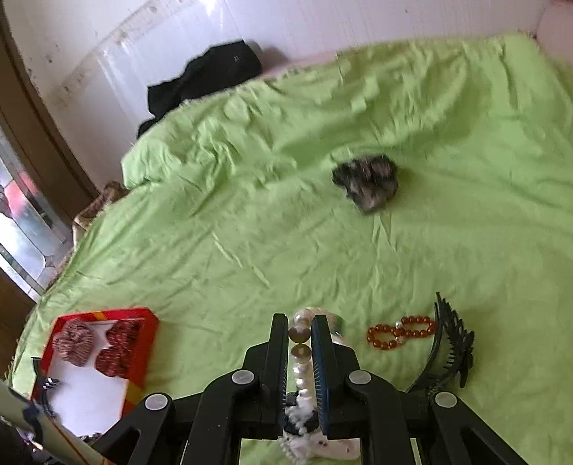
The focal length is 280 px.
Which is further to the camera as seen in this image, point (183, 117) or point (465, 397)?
point (183, 117)

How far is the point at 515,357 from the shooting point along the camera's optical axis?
6.80 inches

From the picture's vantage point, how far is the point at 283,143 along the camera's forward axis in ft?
1.591

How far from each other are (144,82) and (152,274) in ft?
2.433

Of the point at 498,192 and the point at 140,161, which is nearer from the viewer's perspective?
the point at 498,192

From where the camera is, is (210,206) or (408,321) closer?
(408,321)

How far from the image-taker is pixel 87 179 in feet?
3.447

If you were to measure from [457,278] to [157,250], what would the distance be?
0.490 metres

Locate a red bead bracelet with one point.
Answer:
(400, 333)

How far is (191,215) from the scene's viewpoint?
1.759 feet

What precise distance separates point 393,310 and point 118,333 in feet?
1.157

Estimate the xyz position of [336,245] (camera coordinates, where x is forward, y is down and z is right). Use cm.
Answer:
(35.3, 1.7, 6.4)

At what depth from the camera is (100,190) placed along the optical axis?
3.667 feet

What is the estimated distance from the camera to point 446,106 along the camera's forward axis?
0.368 m

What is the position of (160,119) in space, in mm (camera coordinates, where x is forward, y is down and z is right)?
(666, -311, -344)

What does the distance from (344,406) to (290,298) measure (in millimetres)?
253

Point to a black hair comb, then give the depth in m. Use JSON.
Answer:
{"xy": [448, 352], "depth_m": 0.210}

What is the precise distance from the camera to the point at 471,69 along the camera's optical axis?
1.140ft

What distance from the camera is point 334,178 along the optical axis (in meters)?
0.395
